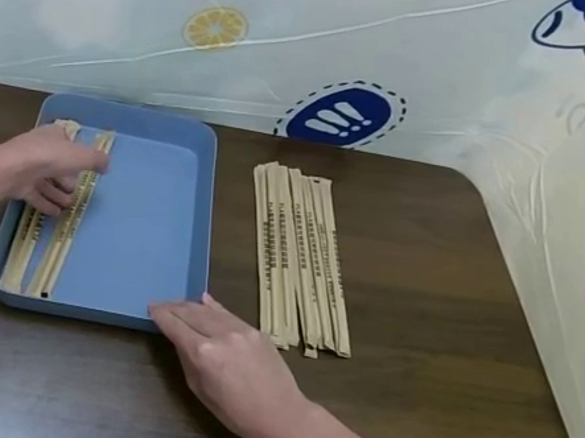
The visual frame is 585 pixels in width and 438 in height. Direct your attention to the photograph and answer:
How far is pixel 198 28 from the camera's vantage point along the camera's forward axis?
60.2 cm

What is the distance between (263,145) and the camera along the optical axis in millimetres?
755

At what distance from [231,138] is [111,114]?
0.506 ft

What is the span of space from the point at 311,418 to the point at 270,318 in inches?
5.82

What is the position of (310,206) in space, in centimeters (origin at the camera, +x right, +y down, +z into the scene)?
(1.8, -1.5, 68.9)

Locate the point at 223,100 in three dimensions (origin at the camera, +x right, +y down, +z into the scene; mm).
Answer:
(-76, -150, 703)

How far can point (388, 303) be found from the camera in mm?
641

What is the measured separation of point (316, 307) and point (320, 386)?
0.08m

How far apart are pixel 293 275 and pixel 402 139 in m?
0.27

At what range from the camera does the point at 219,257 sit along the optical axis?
60.8 centimetres

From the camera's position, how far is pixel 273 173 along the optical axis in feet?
2.29

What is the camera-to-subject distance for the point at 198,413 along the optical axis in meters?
0.50

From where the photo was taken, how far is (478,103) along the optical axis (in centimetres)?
75.5

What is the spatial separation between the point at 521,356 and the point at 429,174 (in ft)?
0.88

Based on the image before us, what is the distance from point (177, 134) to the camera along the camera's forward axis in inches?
27.19

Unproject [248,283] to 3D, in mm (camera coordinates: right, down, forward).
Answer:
(-41, 69, 599)

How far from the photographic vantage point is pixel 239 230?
0.64 metres

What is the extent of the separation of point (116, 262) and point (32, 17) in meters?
0.28
